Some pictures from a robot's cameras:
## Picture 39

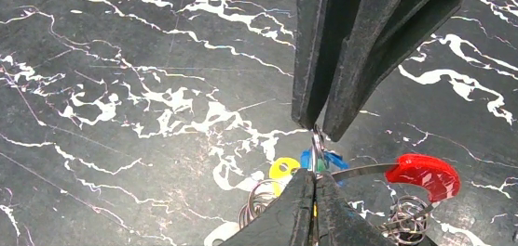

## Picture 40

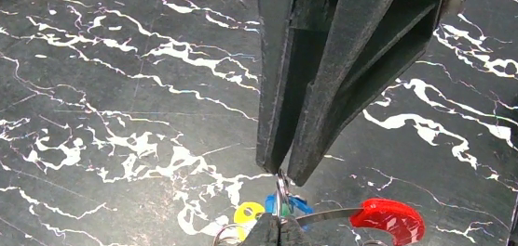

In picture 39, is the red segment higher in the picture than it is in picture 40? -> yes
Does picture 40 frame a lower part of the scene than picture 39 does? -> no
